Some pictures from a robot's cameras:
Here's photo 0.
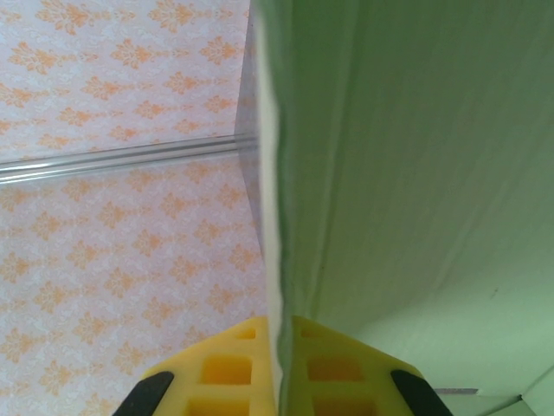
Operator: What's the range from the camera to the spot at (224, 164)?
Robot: Roughly 78.6 cm.
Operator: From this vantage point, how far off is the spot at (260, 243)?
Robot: Roughly 74.5 cm.
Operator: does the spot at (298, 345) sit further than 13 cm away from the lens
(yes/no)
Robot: No.
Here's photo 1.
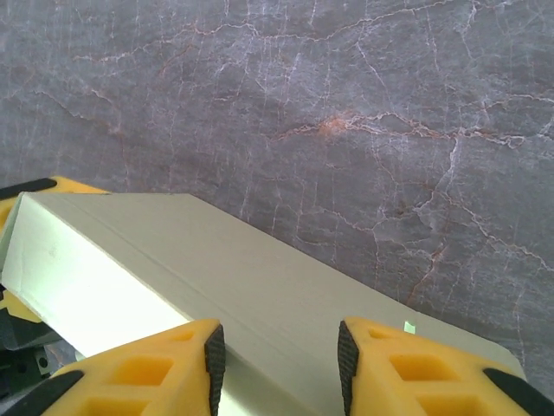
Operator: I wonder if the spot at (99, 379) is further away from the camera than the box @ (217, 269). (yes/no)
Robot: No.
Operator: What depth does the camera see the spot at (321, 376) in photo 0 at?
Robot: Roughly 7.0 cm.
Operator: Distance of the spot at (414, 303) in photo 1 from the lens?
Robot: Roughly 16.8 cm.
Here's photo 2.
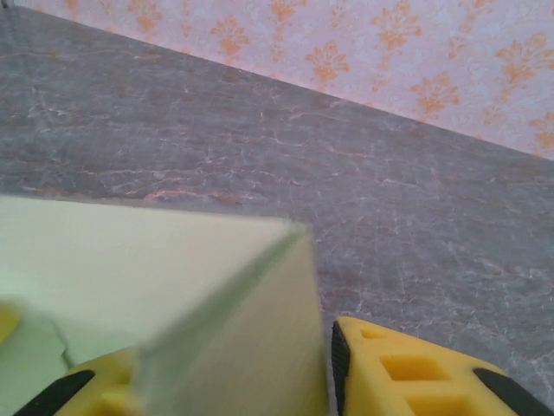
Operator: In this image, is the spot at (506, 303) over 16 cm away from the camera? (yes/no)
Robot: Yes.
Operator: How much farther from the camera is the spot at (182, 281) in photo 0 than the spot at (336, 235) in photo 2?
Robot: 41.9 cm.
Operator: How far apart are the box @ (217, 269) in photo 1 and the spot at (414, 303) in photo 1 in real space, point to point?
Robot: Roughly 10.2 cm.
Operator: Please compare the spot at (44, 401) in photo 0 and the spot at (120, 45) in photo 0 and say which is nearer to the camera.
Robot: The spot at (120, 45) in photo 0.
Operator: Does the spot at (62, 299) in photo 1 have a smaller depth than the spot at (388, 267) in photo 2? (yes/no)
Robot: Yes.
